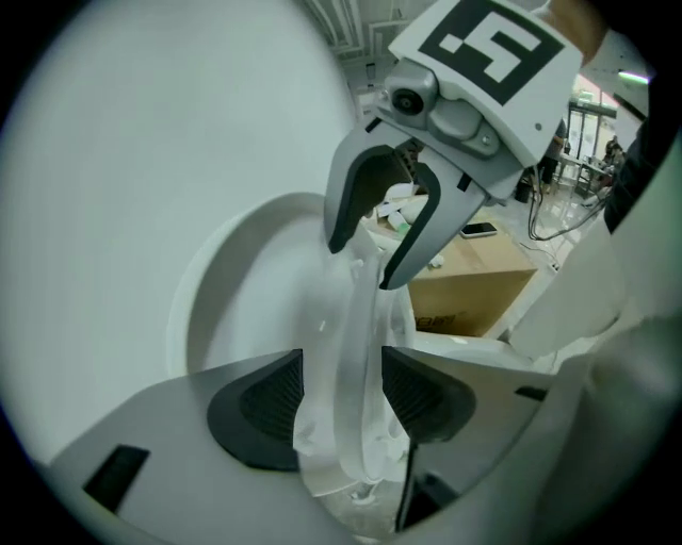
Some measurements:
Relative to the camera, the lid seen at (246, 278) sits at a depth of 11.4 centimeters.
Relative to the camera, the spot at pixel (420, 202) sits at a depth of 59.8 centimeters.
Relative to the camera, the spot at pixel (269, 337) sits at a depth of 13.5 centimeters.
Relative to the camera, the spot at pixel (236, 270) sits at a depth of 10.3 centimeters.
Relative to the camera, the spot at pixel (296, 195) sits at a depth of 14.0 centimeters.
